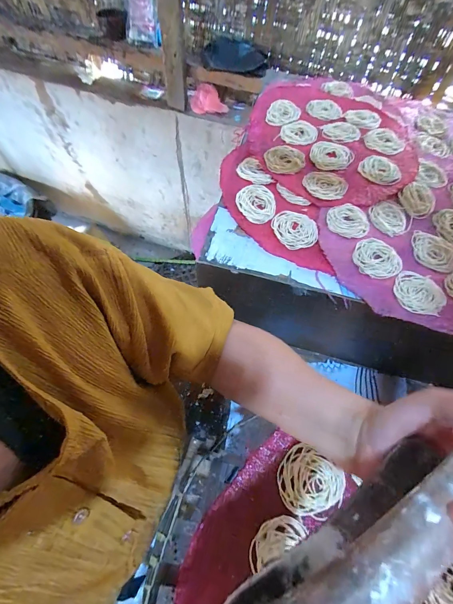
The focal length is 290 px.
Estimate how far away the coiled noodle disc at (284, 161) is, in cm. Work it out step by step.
Edges: (263, 160), (305, 160)
Actual span ≈ 7.7 cm
Apparent span = 305 - 263 = 42 px
Depth = focal length × actual span / apparent span = 290 × 7.7 / 42 = 53.2 cm
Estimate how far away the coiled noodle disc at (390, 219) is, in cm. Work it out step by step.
Edges: (369, 218), (407, 218)
Actual span ≈ 6.4 cm
Apparent span = 407 - 369 = 38 px
Depth = focal length × actual span / apparent span = 290 × 6.4 / 38 = 48.8 cm
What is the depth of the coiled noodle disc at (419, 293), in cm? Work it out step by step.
Edges: (393, 293), (444, 293)
Actual span ≈ 7.6 cm
Apparent span = 444 - 393 = 51 px
Depth = focal length × actual span / apparent span = 290 × 7.6 / 51 = 43.2 cm
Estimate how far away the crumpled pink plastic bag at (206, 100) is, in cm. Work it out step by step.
Edges: (190, 107), (228, 107)
Actual span ≈ 12.6 cm
Apparent span = 228 - 190 = 38 px
Depth = focal length × actual span / apparent span = 290 × 12.6 / 38 = 96.2 cm
